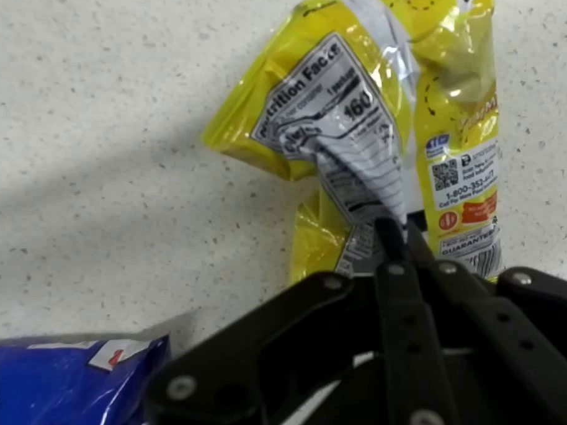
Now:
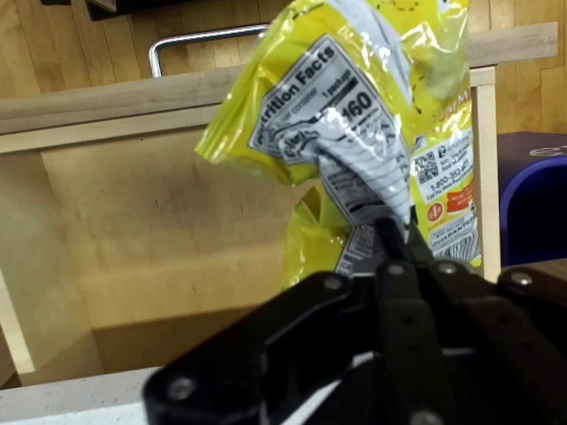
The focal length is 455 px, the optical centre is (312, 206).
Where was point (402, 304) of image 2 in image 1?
on the gripper
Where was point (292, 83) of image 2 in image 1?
moved
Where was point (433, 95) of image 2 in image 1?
moved
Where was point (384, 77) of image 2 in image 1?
moved
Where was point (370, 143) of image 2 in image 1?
moved
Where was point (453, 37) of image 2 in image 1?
moved
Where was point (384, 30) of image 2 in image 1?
moved
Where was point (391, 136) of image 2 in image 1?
moved
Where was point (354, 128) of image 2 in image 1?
moved
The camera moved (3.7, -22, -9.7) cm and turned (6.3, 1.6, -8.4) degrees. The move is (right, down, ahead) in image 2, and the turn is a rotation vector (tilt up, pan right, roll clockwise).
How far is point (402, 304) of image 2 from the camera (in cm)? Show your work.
In image 1: it moves with the camera, so can't triangulate
Depth ~ 10.5 cm
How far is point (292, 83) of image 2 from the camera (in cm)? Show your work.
In image 1: it moved, so can't triangulate
Depth ~ 13.9 cm
